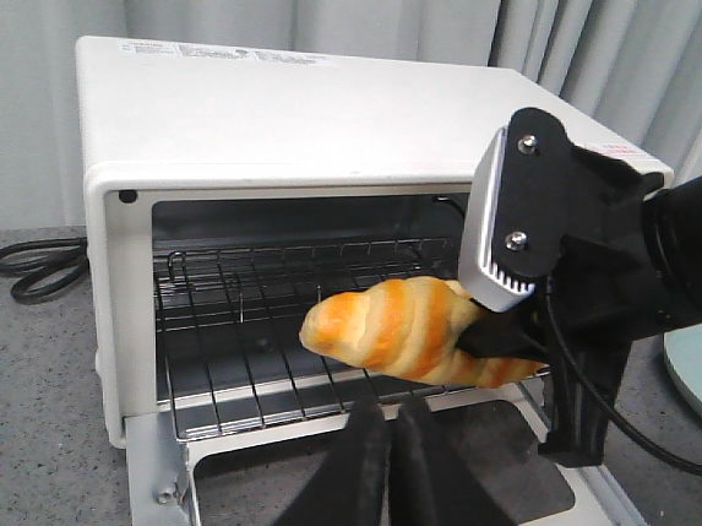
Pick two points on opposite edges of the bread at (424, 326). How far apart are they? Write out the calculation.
Physical size ≈ 5.7 cm
Opposite edges: (414, 380), (435, 278)
Size in the image = sqrt((435 - 414)^2 + (380 - 278)^2) = 104 px
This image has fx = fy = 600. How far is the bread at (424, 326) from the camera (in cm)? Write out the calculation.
Depth = focal length * physical size / size in the image = 600 * 5.7 / 104 = 32.9 cm
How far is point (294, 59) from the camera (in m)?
0.44
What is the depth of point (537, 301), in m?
0.25
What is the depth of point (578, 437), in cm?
22.6
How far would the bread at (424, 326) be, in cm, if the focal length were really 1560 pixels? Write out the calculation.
Depth = focal length * physical size / size in the image = 1560 * 5.7 / 104 = 85.5 cm
